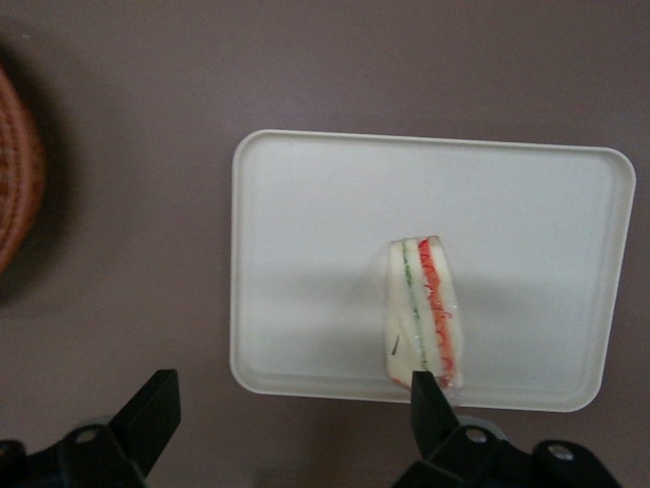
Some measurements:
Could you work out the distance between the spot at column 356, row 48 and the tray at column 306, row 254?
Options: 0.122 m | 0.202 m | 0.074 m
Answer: 0.202 m
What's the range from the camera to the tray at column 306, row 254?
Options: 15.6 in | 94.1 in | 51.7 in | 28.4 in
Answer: 15.6 in
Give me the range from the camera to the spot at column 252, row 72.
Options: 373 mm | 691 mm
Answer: 373 mm
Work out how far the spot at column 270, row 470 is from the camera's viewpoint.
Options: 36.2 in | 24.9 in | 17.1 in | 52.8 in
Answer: 17.1 in
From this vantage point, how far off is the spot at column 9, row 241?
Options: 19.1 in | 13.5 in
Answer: 13.5 in
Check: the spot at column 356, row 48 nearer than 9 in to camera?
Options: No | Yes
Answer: No
